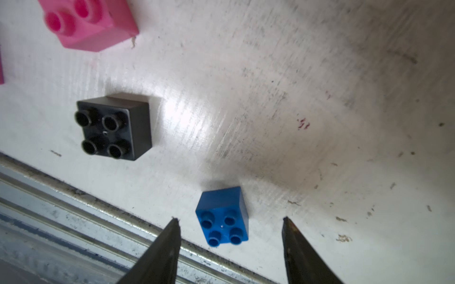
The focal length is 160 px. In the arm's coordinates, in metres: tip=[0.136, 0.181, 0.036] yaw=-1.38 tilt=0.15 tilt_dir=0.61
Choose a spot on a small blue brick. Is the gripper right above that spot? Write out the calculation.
Small blue brick: at (223, 216)
Where the gripper would land: (234, 212)
Error right in the picture ≈ -0.008 m
Error up in the picture ≈ -0.004 m
Picture right, in the arm's axes = (cos(yaw), sin(yaw)) = (cos(-1.38), sin(-1.38)) = (0.190, -0.982)
Picture up, in the arm's axes = (-sin(yaw), cos(yaw)) = (0.982, 0.190)
Move = error right × picture right + error up × picture up = -0.008 × (0.190, -0.982) + (-0.004) × (0.982, 0.190) = (-0.005, 0.007) m
Goal = tip + move = (0.136, 0.181) + (-0.005, 0.007) = (0.131, 0.188) m
Length of the move = √((-0.005)² + 0.007²) = 0.009 m
Lined up (within 0.02 m)? 0.009 < 0.02, so yes
